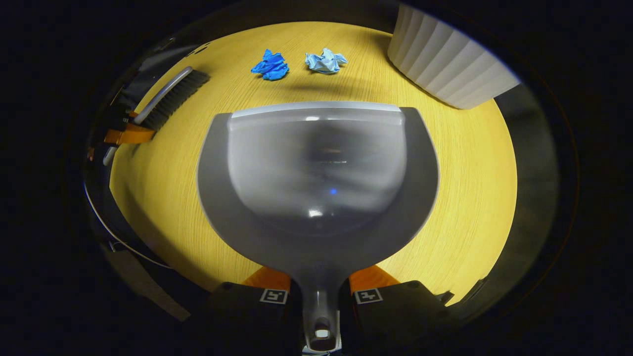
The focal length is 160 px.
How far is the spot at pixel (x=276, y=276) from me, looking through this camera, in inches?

4 inches

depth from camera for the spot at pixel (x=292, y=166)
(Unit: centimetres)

14 centimetres

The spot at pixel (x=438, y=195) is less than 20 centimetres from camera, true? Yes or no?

yes

